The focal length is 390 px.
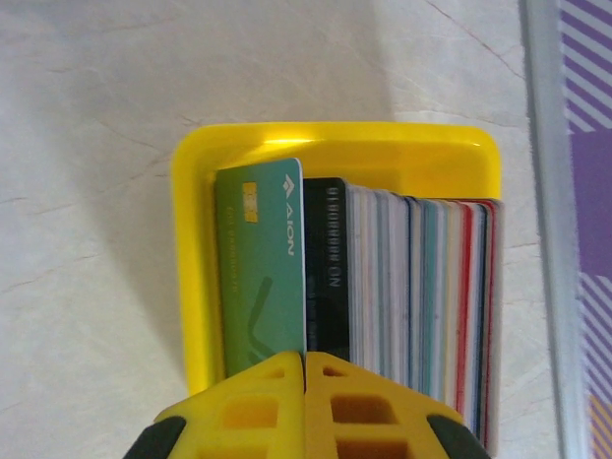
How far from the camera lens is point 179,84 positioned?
0.126 metres

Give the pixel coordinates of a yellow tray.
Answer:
(190,248)

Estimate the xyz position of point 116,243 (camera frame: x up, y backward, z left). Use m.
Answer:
(-0.005, -0.127, 0.063)

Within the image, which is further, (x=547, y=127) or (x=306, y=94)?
(x=547, y=127)

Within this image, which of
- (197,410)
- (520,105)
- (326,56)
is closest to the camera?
(197,410)

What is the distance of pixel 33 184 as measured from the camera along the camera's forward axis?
118 mm

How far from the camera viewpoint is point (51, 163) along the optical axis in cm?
11.9

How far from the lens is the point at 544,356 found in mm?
184

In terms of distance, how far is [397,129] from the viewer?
0.131m

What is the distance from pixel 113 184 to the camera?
0.125m

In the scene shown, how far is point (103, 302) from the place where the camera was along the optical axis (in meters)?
0.128

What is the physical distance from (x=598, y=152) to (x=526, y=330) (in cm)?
11.6

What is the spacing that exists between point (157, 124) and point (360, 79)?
74 mm

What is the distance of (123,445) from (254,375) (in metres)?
0.092

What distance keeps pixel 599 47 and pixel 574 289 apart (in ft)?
0.414

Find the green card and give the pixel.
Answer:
[259,268]

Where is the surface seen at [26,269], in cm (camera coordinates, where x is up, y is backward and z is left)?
(-1.3, -12.1, 8.9)

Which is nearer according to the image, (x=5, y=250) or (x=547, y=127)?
(x=5, y=250)

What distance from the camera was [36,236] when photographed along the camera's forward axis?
120mm

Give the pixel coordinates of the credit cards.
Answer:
[382, 278]
